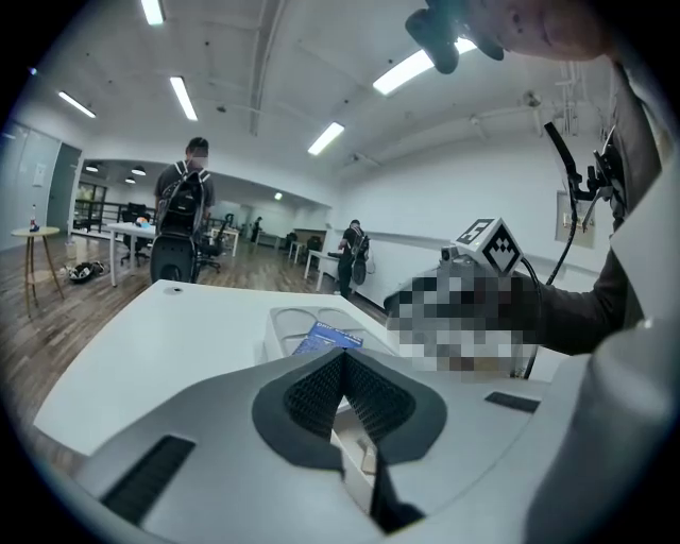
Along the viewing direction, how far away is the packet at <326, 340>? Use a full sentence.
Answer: The camera is separated from the packet at <326, 340> by 252 mm.
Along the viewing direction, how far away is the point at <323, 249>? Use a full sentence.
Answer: The camera is separated from the point at <323, 249> by 4937 mm.
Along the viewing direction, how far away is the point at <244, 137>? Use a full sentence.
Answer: The camera is separated from the point at <244, 137> by 2909 mm.
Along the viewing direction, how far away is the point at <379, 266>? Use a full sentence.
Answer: The camera is separated from the point at <379, 266> by 3101 mm.
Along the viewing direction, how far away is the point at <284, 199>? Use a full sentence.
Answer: The camera is separated from the point at <284, 199> by 5035 mm.
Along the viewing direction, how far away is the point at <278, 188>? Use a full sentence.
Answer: The camera is separated from the point at <278, 188> by 3751 mm.
